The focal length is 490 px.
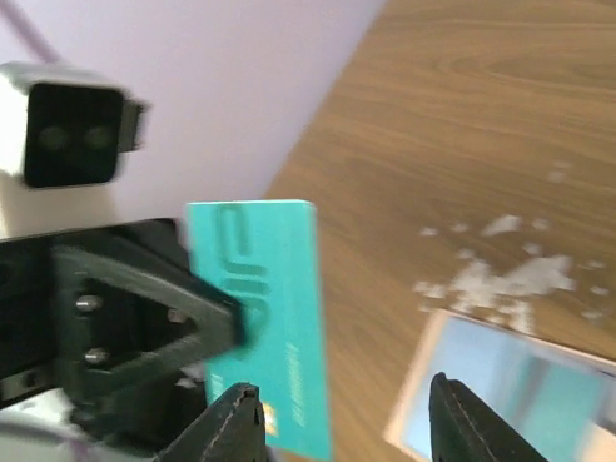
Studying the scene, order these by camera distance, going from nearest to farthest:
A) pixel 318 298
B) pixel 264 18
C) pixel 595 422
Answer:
pixel 318 298, pixel 595 422, pixel 264 18

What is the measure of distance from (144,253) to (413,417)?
0.799 feet

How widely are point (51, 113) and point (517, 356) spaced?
28.4cm

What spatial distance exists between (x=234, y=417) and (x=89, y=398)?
5.46 inches

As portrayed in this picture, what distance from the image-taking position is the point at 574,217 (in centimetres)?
31.7

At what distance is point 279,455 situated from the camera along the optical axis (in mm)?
445

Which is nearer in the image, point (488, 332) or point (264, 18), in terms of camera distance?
point (488, 332)

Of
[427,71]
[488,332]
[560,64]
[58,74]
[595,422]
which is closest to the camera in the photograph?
[58,74]

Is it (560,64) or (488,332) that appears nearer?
(488,332)

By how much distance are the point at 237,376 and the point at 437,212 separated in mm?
292

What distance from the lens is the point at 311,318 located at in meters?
0.15

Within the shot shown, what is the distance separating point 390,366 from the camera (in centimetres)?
38.8

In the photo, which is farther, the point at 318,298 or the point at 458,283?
the point at 458,283

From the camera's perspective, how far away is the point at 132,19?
2.106ft

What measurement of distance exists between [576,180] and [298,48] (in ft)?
1.66

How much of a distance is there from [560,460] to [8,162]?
29.3cm

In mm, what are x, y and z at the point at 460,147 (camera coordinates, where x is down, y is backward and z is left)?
(-76, -439, -139)

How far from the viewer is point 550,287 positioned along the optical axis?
309 mm

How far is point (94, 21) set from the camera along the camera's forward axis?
628mm

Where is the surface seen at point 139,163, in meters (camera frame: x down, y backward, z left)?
(-0.093, -0.699, 0.232)

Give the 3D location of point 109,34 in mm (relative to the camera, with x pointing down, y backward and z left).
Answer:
(-248, -638, 249)

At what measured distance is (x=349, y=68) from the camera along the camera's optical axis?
69.9cm

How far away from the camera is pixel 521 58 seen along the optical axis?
42.8cm
